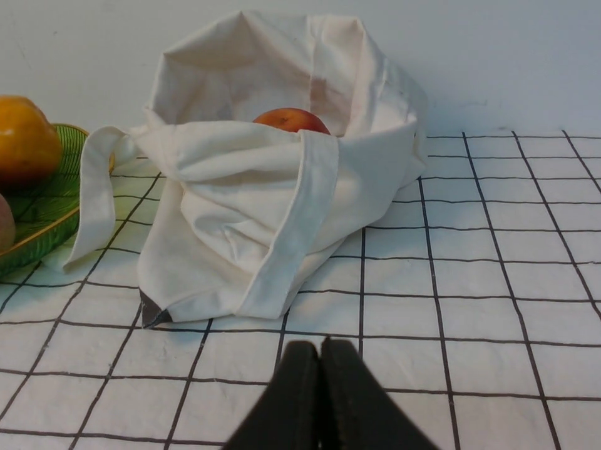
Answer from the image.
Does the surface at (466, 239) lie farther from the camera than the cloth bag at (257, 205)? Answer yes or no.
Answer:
yes
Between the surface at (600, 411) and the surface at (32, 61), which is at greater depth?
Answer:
the surface at (32, 61)
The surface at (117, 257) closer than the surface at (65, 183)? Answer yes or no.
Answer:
yes
